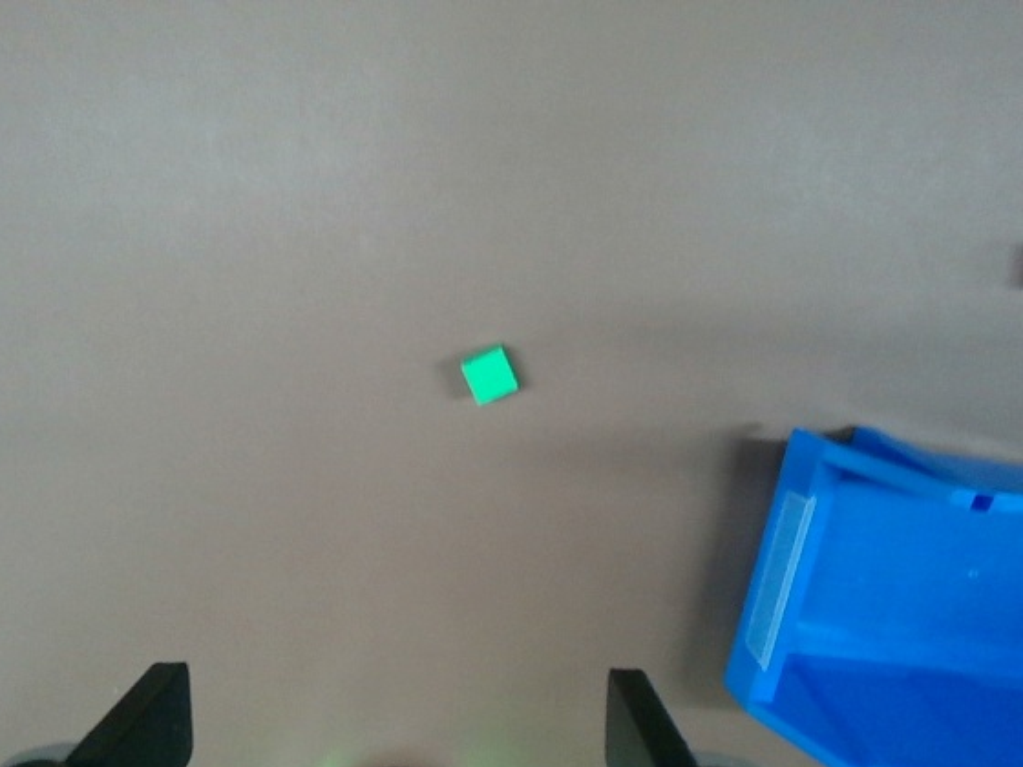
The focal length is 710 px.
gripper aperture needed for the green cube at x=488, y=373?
About 3.6 cm across.
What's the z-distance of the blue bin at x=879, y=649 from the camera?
Looks like 64.5 cm.
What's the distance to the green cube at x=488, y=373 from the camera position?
Depth: 55.6 cm.
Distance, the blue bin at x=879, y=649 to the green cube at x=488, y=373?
About 44.8 cm.
